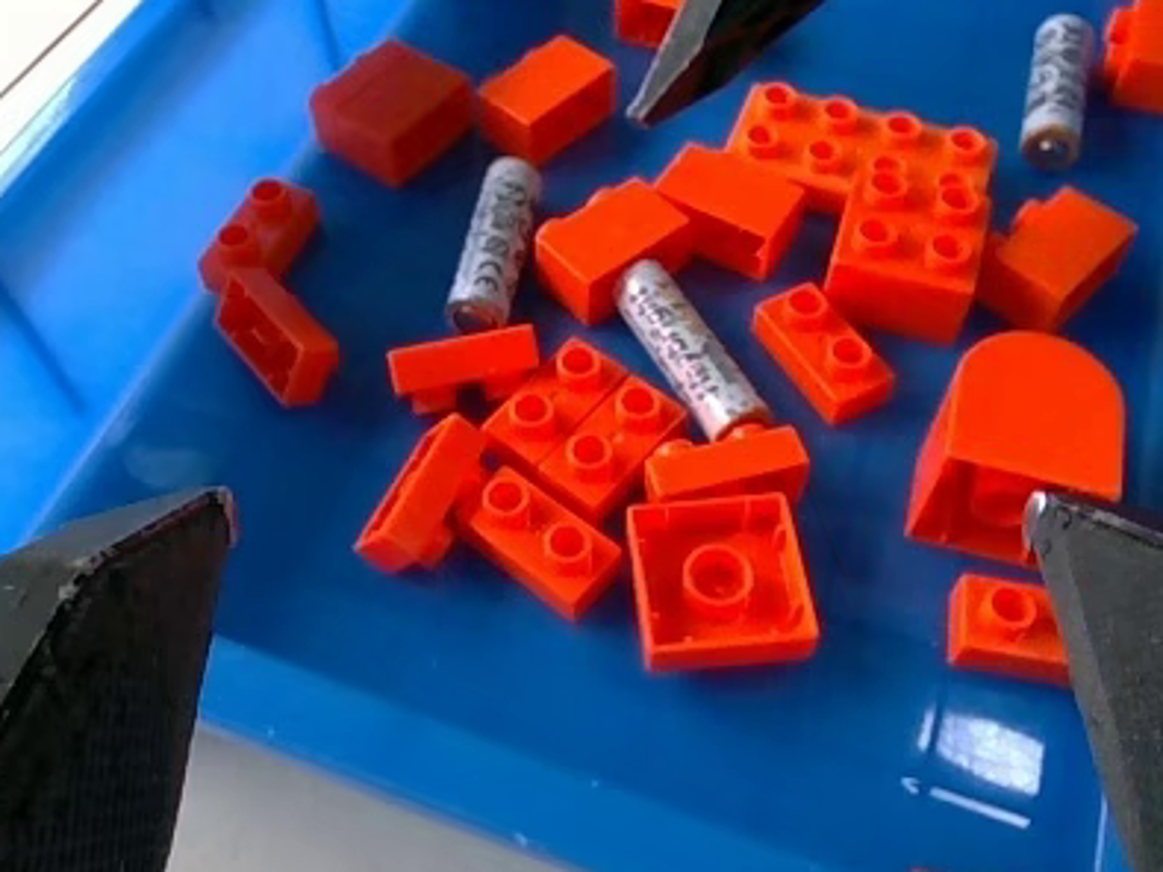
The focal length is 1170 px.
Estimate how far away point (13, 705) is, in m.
0.064
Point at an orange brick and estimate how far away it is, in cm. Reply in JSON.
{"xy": [843, 378], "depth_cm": 22.7}
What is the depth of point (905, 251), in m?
0.235
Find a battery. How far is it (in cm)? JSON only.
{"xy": [666, 325], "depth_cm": 23.4}
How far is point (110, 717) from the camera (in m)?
0.073
